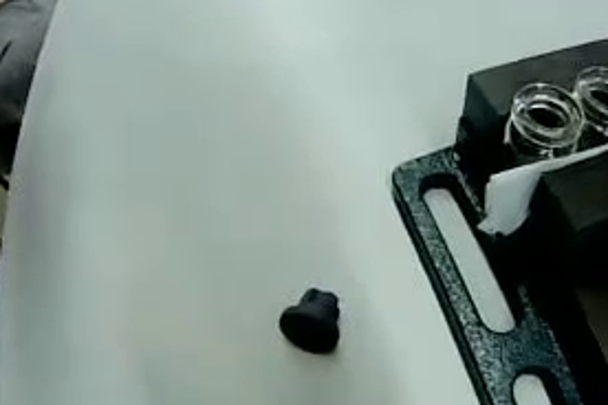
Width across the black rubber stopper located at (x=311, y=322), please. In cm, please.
1.7
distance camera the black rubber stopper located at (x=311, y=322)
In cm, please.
13.4
